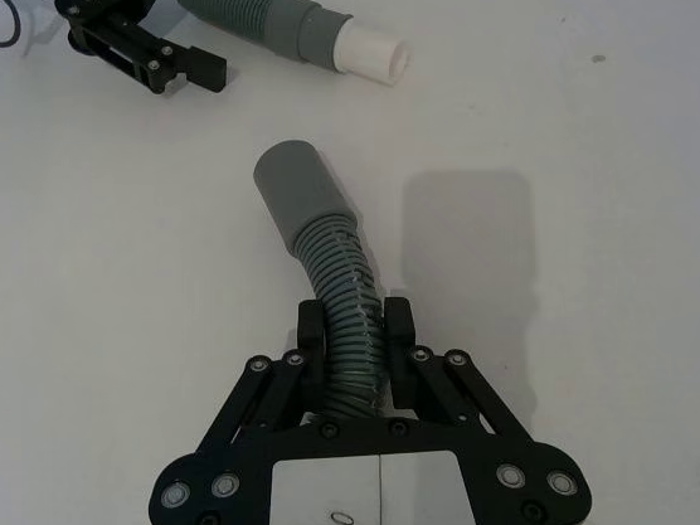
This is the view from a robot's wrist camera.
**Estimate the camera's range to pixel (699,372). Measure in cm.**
15.4

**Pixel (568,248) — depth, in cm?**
17.5

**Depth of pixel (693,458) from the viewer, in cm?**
14.6

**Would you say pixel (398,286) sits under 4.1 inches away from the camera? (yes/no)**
no

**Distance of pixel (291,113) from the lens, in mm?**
220

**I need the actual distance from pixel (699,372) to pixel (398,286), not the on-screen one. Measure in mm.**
97

